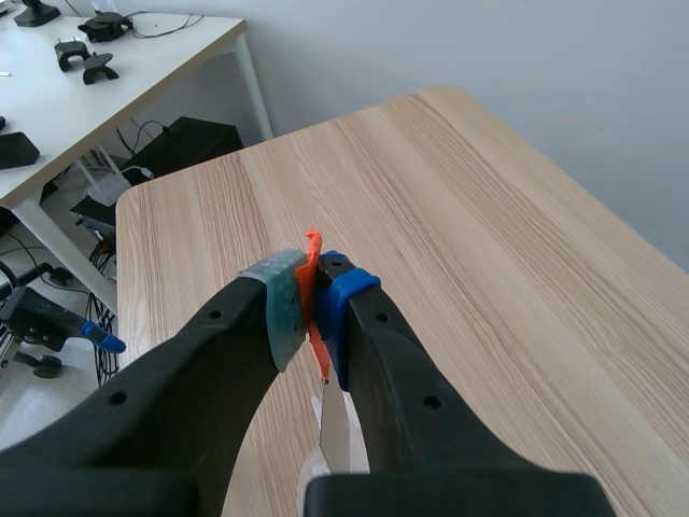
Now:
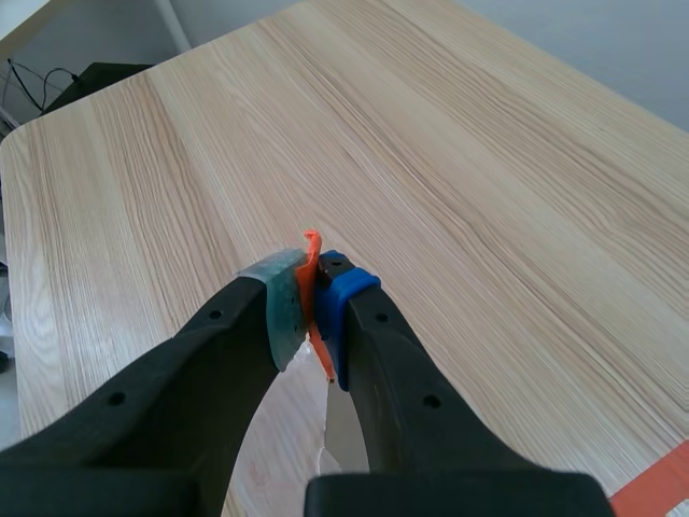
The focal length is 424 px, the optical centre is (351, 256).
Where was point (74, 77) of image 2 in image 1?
[164, 128]
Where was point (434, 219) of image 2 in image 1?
[464, 319]
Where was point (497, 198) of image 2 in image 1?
[519, 309]
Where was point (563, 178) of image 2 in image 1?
[576, 299]
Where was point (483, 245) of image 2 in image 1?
[503, 348]
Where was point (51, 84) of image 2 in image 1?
[145, 130]
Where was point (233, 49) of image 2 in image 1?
[312, 142]
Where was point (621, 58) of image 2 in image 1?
[653, 174]
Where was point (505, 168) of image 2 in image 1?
[528, 283]
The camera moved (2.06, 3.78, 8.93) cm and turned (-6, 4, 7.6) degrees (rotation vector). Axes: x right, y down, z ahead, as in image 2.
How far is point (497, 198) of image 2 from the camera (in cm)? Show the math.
Same point in image 1: (519, 309)
Lens distortion: small
Without the rotation = (519, 309) rotated by (6, -4, -7.6) degrees = (487, 244)
Parallax in y = 244 - 198 = 46 px
Pixels from centre = 244 - 256 = -12 px
Depth = (focal length * move down - pixels from centre * move ahead) / parallax = (424 * 3.78 - (-12) * 8.93) / 46 = (1602.72 - (-107.16)) / 46 = 1709.88 / 46 = 37.2 cm
